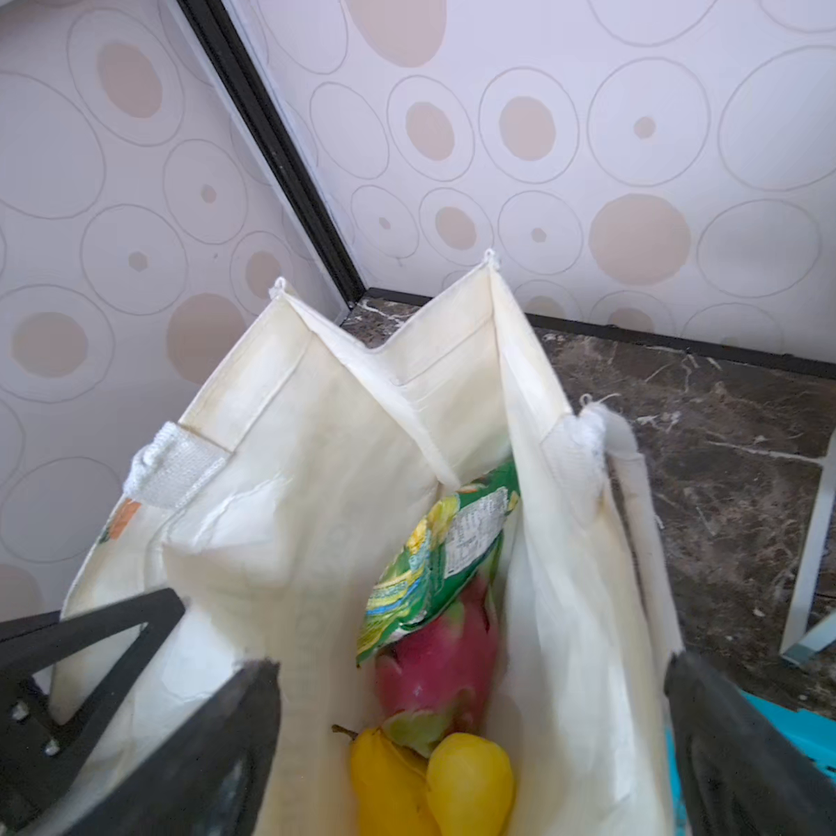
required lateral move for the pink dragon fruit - left
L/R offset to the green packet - left: 11 mm
